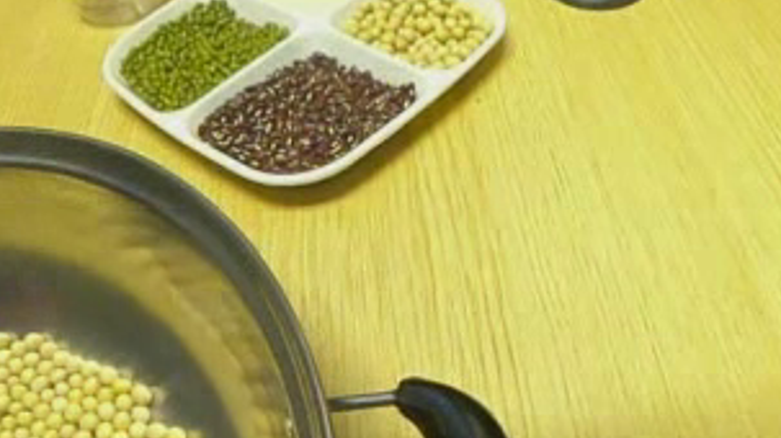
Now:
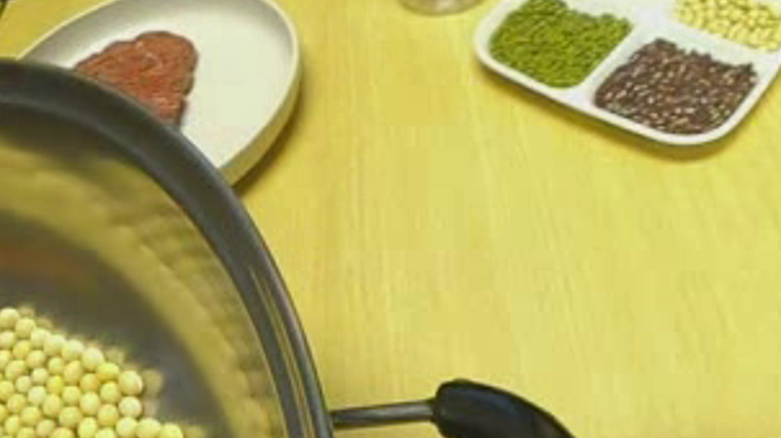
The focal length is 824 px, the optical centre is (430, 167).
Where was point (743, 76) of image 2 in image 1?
[399, 99]
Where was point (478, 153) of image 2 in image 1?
hidden
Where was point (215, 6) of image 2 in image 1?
out of view
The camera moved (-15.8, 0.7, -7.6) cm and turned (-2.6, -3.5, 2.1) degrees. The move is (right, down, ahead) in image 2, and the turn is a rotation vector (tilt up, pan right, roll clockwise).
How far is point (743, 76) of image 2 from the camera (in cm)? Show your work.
In image 1: (399, 99)
Lens distortion: too large to triangulate
Depth ≈ 40.6 cm
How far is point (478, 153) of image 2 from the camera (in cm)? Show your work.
In image 1: hidden, so can't triangulate
Depth ≈ 41.9 cm
